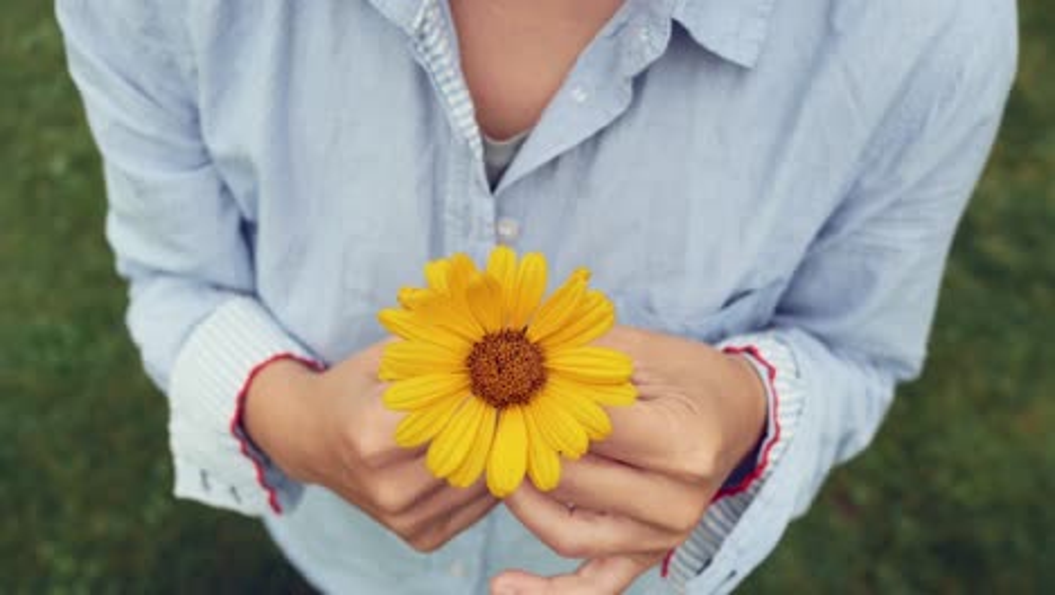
Give your best guess for how wide the yellow flower is. Use a full sentence. The width across the yellow flower works out to 3.4 inches.
Depth estimate for the yellow flower, please. Use a full sentence. The yellow flower sits 23.0 inches from the camera.
Give the 3D distance separating the yellow flower at 501,370 and the sleeve cuff at 767,454. Reply in plain English. Straight-line distance, the yellow flower at 501,370 to the sleeve cuff at 767,454: 6.0 inches.
